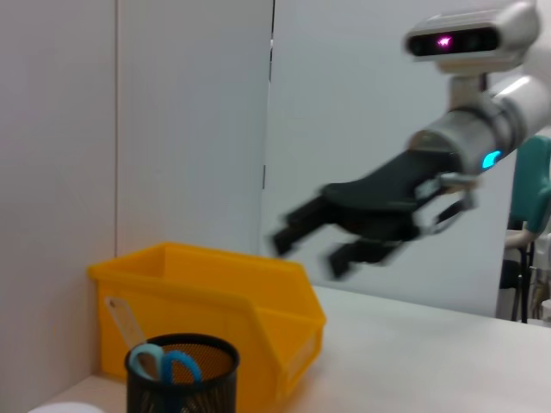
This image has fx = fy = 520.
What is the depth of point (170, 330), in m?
0.51
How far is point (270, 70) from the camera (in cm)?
90.6
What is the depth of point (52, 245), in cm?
48.7
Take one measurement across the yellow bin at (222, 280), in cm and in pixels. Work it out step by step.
Actual span ~ 23.7 cm
Edge pixels: (99, 311), (320, 346)
Span in the image = sqrt((320 - 99)**2 + (346 - 311)**2) = 224 px
